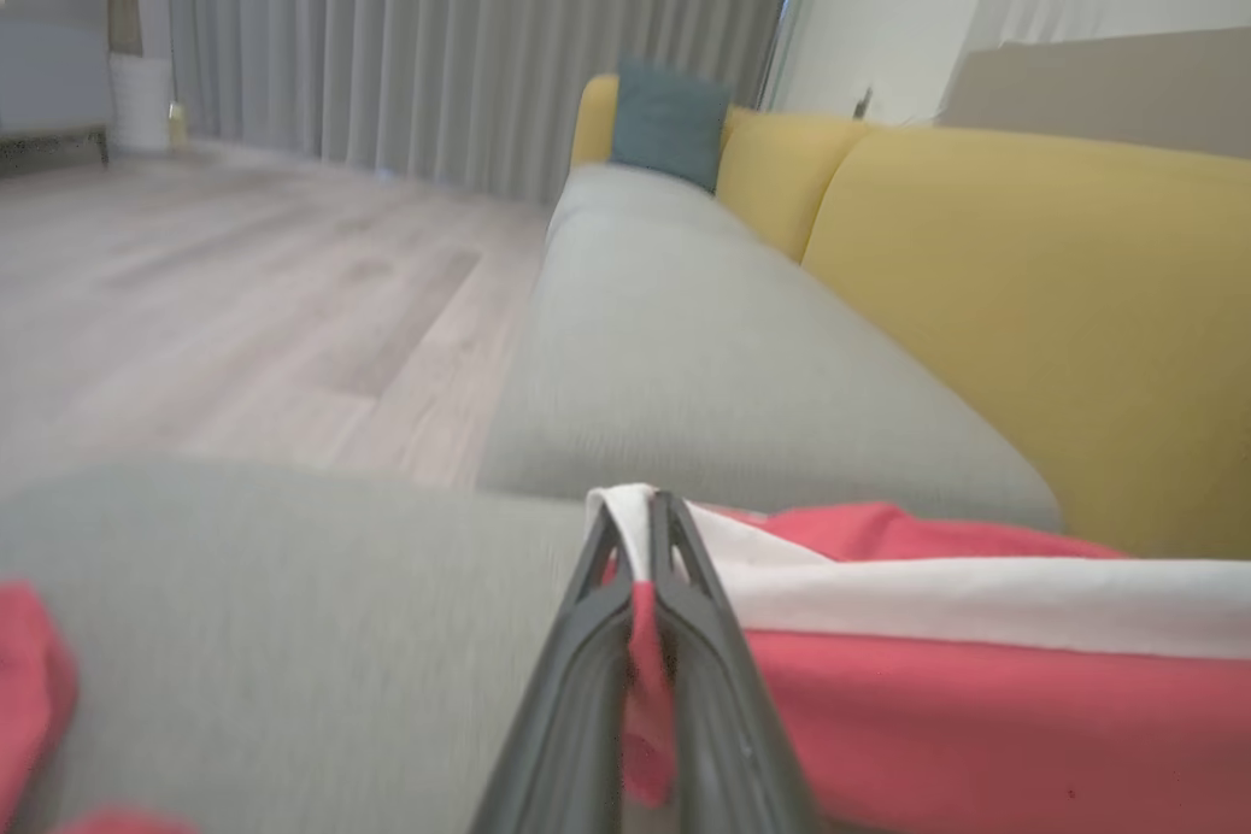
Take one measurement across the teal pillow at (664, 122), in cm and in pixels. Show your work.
Real size: about 43.0 cm
Edge pixels: (616, 108), (719, 139)
Size in the image = sqrt((719 - 616)^2 + (139 - 108)^2) = 108 px
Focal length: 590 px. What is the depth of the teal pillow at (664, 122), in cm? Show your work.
Distance = focal length * real size / size in the image = 590 * 43.0 / 108 = 234.9 cm
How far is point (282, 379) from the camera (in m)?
1.089
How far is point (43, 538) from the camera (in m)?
0.237
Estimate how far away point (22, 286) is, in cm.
117.7
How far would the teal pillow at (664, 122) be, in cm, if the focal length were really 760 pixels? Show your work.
Distance = focal length * real size / size in the image = 760 * 43.0 / 108 = 302.6 cm
